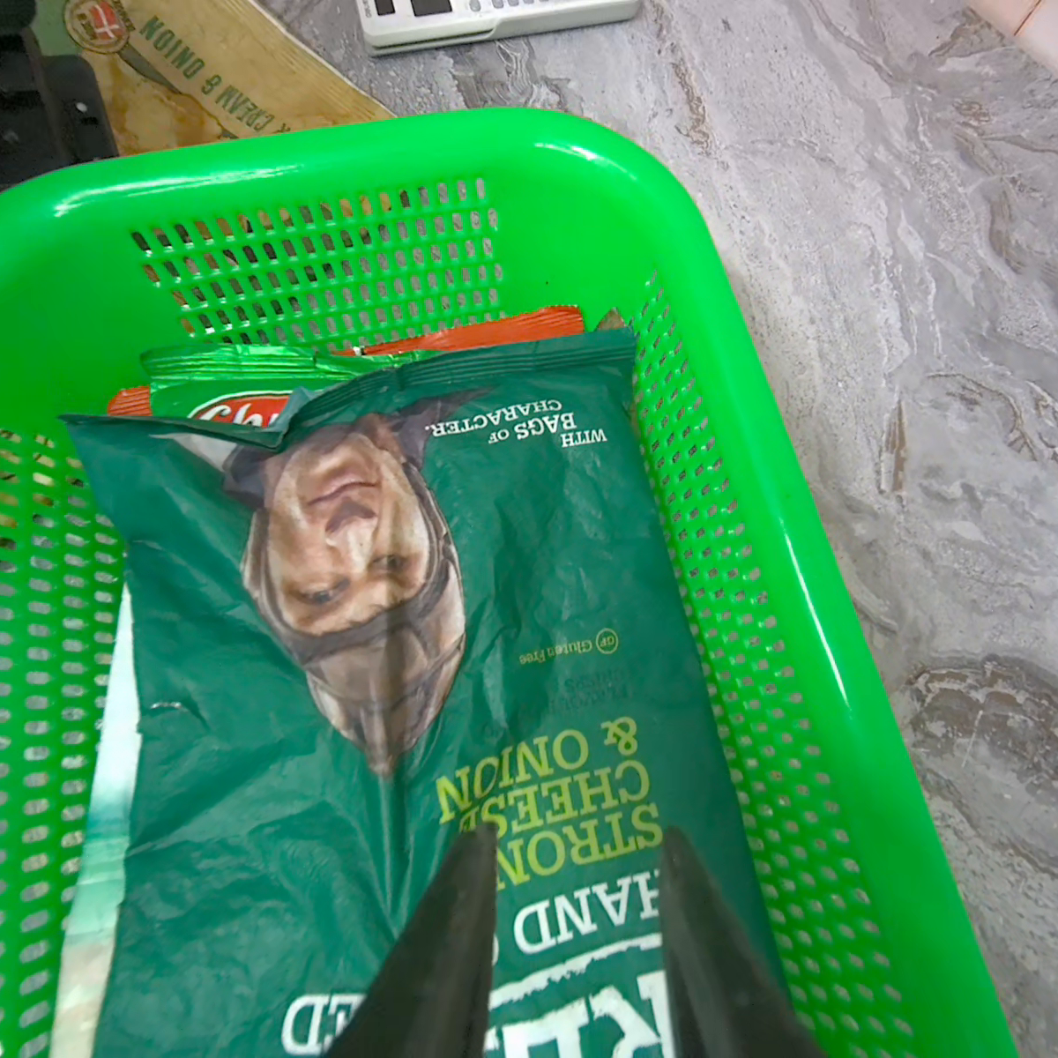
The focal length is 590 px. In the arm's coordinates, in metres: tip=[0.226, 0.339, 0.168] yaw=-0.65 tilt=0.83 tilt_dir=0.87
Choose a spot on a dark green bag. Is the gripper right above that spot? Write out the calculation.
Dark green bag: at (420, 659)
Where the gripper would land: (563, 812)
Gap right in the image ≈ -0.045 m
Gap up in the image ≈ 0.041 m
Image right, in the arm's axes = (cos(yaw), sin(yaw)) = (cos(-0.65), sin(-0.65)) = (0.796, -0.605)
Image up, in the arm's axes = (-sin(yaw), cos(yaw)) = (0.605, 0.796)
Move = gap right × image right + gap up × image up = -0.045 × (0.796, -0.605) + 0.041 × (0.605, 0.796) = (-0.011, 0.060) m
Target = tip + move = (0.226, 0.339) + (-0.011, 0.060) = (0.215, 0.399) m
Distance to move = √((-0.011)² + 0.060²) = 0.061 m
Lined up (within 0.02 m)? 0.061 ≥ 0.02, so no
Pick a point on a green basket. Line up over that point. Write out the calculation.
Green basket: at (338, 236)
Where the gripper would land: (563, 812)
Gap right in the image ≈ -0.089 m
Gap up in the image ≈ 0.187 m
Image right, in the arm's axes = (cos(yaw), sin(yaw)) = (cos(-0.65), sin(-0.65)) = (0.796, -0.605)
Image up, in the arm's axes = (-sin(yaw), cos(yaw)) = (0.605, 0.796)
Move = gap right × image right + gap up × image up = -0.089 × (0.796, -0.605) + 0.187 × (0.605, 0.796) = (0.042, 0.203) m
Target = tip + move = (0.226, 0.339) + (0.042, 0.203) = (0.268, 0.542) m
Distance to move = √(0.042² + 0.203²) = 0.207 m
Lined up before moving (within 0.02 m)? 0.207 ≥ 0.02, so no
